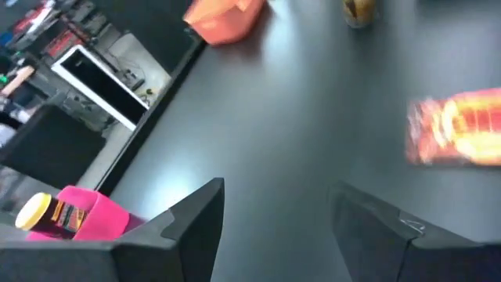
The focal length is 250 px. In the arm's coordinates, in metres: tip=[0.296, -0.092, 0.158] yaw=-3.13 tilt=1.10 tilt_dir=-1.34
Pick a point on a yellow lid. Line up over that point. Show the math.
Yellow lid: at (35, 207)
Spot straight below the gripper: (340, 275)
Gap right in the picture ≈ -0.377 m
Gap up in the picture ≈ 0.102 m
Picture right, in the arm's axes = (cos(yaw), sin(yaw)) = (cos(-3.13), sin(-3.13)) = (-1.000, -0.012)
Picture up, in the arm's axes = (-sin(yaw), cos(yaw)) = (0.012, -1.000)
Move = gap right * picture right + gap up * picture up = -0.377 * (-1.000, -0.012) + 0.102 * (0.012, -1.000) = (0.378, -0.097) m
Target = tip + move = (0.296, -0.092) + (0.378, -0.097) = (0.674, -0.189) m
Distance to move = sqrt(0.378^2 + (-0.097)^2) = 0.390 m
Lined up before the move (within 0.02 m)? 0.390 >= 0.02, so no
